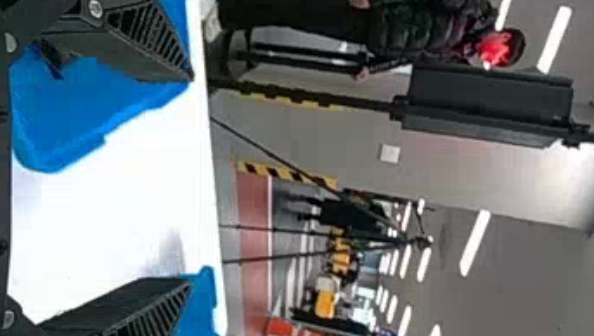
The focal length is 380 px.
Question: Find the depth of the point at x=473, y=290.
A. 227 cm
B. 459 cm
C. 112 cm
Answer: B.

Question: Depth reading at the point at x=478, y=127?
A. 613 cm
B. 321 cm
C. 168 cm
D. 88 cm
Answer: C.

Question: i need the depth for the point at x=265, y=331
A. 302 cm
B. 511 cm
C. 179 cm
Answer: B.

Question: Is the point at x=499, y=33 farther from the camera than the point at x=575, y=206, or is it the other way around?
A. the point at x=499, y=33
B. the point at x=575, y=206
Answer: B.

